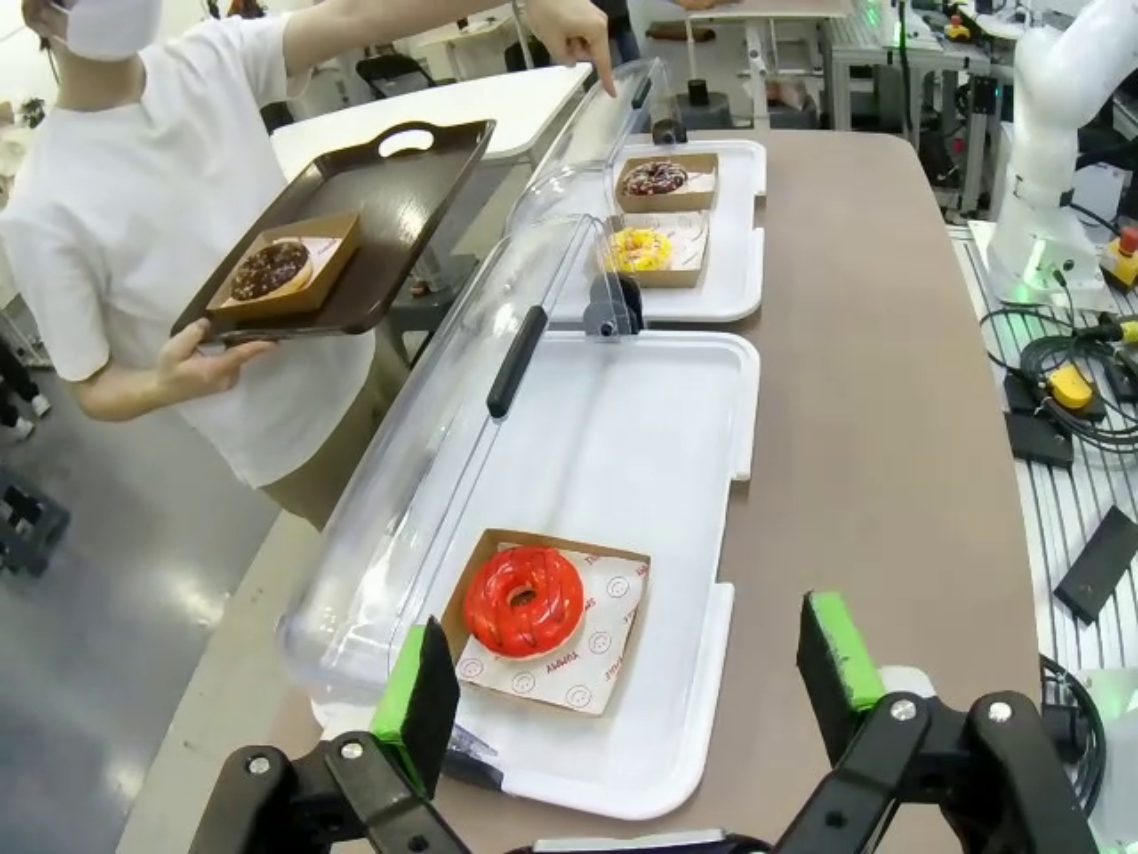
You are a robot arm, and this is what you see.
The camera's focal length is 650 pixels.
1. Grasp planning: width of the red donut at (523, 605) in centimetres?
Around 9.0 cm
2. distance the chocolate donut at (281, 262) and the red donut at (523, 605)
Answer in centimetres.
Around 41.2 cm
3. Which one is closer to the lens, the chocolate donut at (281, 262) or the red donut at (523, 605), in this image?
The red donut
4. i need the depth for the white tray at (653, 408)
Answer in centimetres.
Around 61.4 cm
